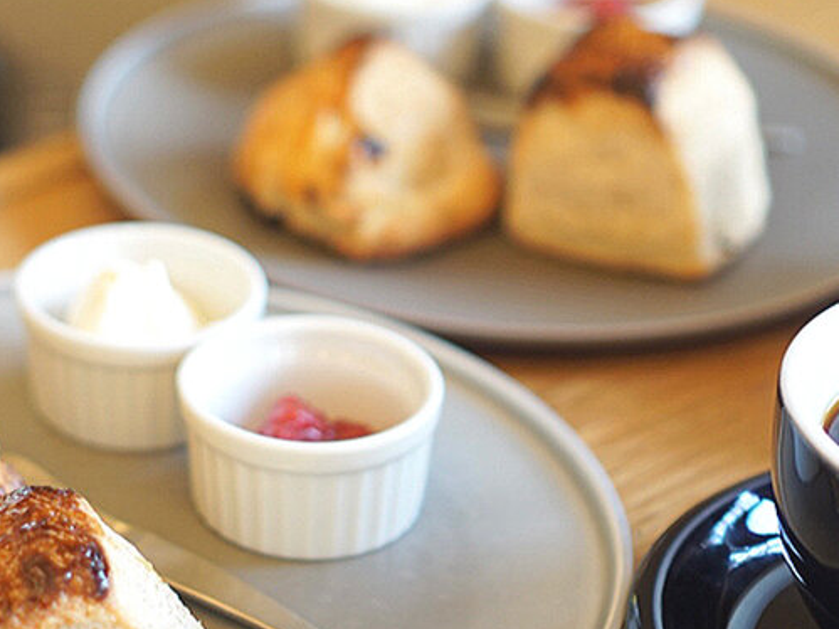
the cream in ramekin at x=128, y=364 distance from lens: 64.8 centimeters
est. distance the small white ramekin at x=295, y=470 to the spot at pixel x=118, y=407: 6.2 centimeters
straight-line distance the whipped butter at x=135, y=305 to the red jam at x=306, y=422: 6.3 centimeters
the whipped butter at x=135, y=305 depth (from camera): 66.5 centimeters
d(the cream in ramekin at x=128, y=364, the spot at pixel x=490, y=478): 9.5 centimeters
